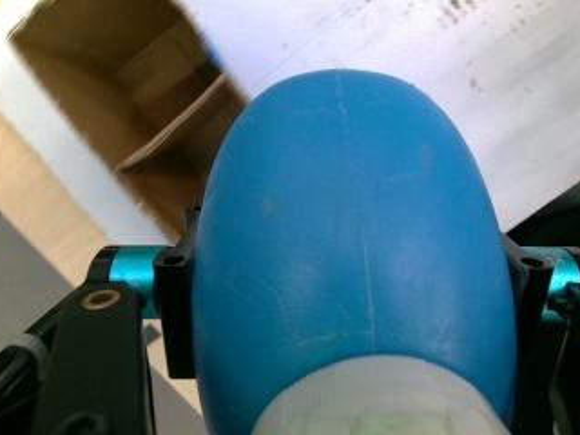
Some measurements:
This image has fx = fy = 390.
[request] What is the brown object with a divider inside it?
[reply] It is a cardboard box.
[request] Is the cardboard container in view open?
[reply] Yes, it is open.
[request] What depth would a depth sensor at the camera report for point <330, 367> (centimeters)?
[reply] Approximately 6.0cm.
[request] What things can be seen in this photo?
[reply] A blue bottle, a cardboard box, a white surface and gripper parts.
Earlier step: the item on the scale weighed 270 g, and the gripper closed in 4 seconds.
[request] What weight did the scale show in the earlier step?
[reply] The scale showed 270 g.
